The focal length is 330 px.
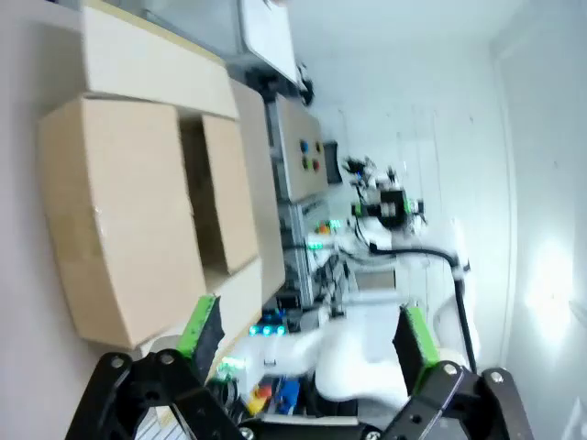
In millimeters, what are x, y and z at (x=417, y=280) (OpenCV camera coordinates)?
(1271, 568, 3239)

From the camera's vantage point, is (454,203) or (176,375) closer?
(176,375)

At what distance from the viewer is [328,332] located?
2.775 ft

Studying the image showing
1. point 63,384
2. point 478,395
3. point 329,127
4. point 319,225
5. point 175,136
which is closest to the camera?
point 478,395

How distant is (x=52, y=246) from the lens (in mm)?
306

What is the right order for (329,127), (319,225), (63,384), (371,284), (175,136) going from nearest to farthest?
(63,384), (175,136), (319,225), (371,284), (329,127)

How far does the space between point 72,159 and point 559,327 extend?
10.016ft

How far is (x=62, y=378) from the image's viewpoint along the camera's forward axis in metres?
0.283

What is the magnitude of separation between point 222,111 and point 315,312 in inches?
62.63

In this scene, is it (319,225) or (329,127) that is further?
(329,127)

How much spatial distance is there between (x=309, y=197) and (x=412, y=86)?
5.387ft

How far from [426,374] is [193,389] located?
77 mm

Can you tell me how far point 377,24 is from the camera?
233.5cm

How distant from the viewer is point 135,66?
0.320 metres

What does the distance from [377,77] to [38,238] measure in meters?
3.091

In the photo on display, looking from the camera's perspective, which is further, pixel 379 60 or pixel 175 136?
pixel 379 60

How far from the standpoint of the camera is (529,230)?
2.497m

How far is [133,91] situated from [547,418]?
347.6 centimetres

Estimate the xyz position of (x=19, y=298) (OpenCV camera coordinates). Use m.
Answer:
(-0.282, 0.076, 0.252)

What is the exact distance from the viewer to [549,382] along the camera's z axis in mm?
2025

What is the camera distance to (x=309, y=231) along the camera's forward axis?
1.988m

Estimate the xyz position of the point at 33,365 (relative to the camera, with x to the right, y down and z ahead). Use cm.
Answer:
(-27.5, 14.8, 25.0)

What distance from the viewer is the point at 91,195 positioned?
26.5cm
